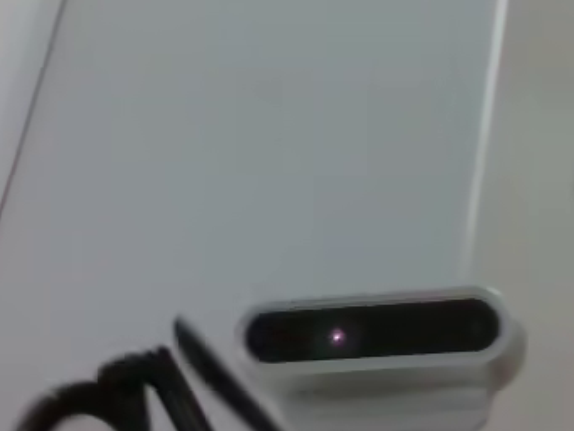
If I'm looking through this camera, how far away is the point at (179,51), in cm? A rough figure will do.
It's 87 cm away.
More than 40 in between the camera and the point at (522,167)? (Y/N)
Y.
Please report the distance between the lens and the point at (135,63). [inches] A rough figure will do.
About 34 in from the camera.
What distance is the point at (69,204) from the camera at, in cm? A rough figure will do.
I'd say 84 cm.
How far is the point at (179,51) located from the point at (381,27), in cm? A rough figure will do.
Around 17 cm.
